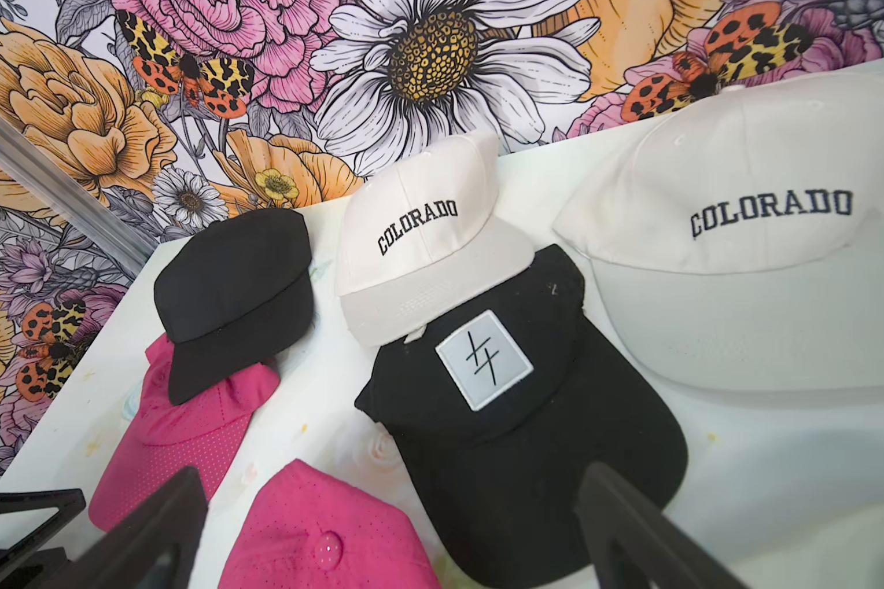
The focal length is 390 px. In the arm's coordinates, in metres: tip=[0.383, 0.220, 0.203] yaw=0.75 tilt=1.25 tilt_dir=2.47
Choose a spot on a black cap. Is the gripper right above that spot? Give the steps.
Black cap: pixel (496, 462)
Going straight down, the gripper lands at: (525, 573)
Error right in the picture ≈ -0.006 m
Error up in the picture ≈ 0.054 m
Picture right, in the arm's axes = (cos(yaw), sin(yaw)) = (cos(0.75), sin(0.75)) = (0.732, 0.682)
Picture up, in the arm's axes = (-sin(yaw), cos(yaw)) = (-0.682, 0.732)
Move = error right · picture right + error up · picture up = -0.006 · (0.732, 0.682) + 0.054 · (-0.682, 0.732) = (-0.041, 0.035) m
Target = tip + move = (0.383, 0.220) + (-0.041, 0.035) = (0.342, 0.255) m
Distance to move = √((-0.041)² + 0.035²) = 0.054 m
Lined up (within 0.02 m)? 0.054 ≥ 0.02, so no
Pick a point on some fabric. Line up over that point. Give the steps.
Fabric: pixel (323, 534)
Going straight down, the gripper lands at: (525, 573)
Error right in the picture ≈ -0.096 m
Error up in the picture ≈ 0.014 m
Picture right, in the arm's axes = (cos(yaw), sin(yaw)) = (cos(0.75), sin(0.75)) = (0.732, 0.682)
Picture up, in the arm's axes = (-sin(yaw), cos(yaw)) = (-0.682, 0.732)
Move = error right · picture right + error up · picture up = -0.096 · (0.732, 0.682) + 0.014 · (-0.682, 0.732) = (-0.080, -0.055) m
Target = tip + move = (0.383, 0.220) + (-0.080, -0.055) = (0.303, 0.165) m
Distance to move = √((-0.080)² + (-0.055)²) = 0.097 m
Lined up already (within 0.02 m)? 0.097 ≥ 0.02, so no
